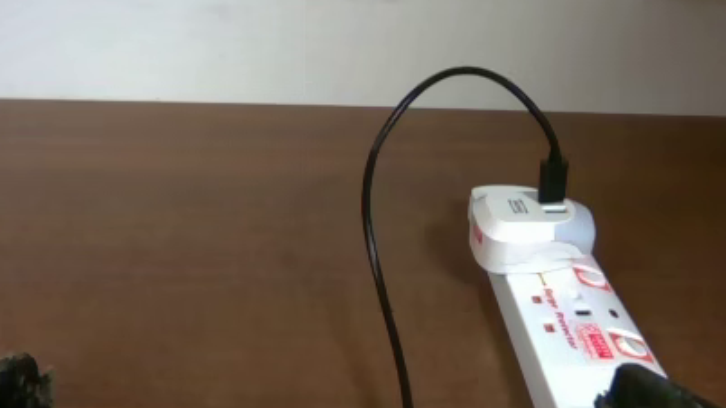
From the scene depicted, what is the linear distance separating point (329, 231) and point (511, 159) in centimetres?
20.3

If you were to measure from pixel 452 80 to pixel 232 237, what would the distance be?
0.31 m

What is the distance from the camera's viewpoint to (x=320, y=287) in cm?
37.4

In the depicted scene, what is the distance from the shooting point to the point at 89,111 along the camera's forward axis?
579 millimetres

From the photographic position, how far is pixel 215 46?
577 mm

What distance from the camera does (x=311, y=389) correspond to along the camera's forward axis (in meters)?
0.31

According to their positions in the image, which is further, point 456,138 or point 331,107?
point 331,107

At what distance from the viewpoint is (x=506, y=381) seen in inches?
12.63

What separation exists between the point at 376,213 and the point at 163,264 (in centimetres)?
16.0

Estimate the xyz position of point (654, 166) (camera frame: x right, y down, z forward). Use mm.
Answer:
(264, -34, 545)

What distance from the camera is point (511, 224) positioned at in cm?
34.2

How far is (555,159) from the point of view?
13.58 inches

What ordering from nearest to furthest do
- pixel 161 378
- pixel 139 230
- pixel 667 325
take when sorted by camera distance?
pixel 161 378 < pixel 667 325 < pixel 139 230

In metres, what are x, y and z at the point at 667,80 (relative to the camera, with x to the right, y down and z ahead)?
(0.320, -0.131, 0.629)

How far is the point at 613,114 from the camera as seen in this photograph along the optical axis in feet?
2.11

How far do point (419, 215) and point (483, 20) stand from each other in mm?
242

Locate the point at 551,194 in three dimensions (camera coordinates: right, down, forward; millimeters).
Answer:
(112, -6, 356)

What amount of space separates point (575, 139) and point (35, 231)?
48.3cm

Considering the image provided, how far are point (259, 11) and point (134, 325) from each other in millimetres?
345

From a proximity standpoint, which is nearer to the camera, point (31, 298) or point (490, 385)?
point (490, 385)

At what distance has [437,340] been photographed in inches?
13.50

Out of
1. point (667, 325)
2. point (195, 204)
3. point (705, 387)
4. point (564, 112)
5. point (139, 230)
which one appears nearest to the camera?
point (705, 387)
